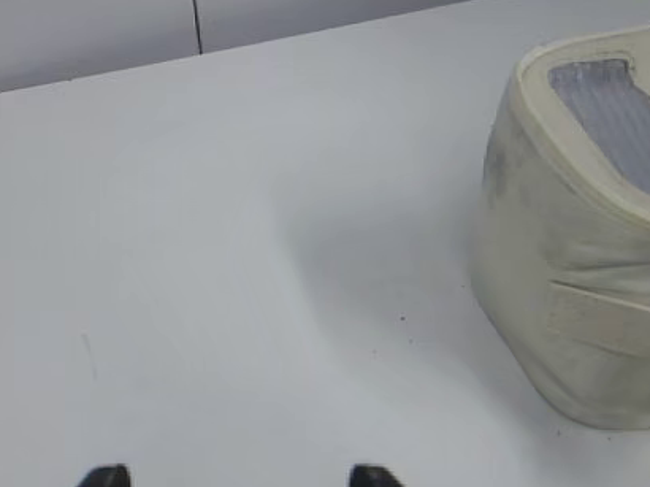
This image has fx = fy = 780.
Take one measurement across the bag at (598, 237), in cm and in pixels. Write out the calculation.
Physical size ≈ 19.4 cm
Edge pixels: (598, 37), (598, 425)
Size in the image = 425 - 37 = 388 px
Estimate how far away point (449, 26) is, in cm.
70.0
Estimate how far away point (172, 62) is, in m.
0.702
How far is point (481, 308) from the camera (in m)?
0.467
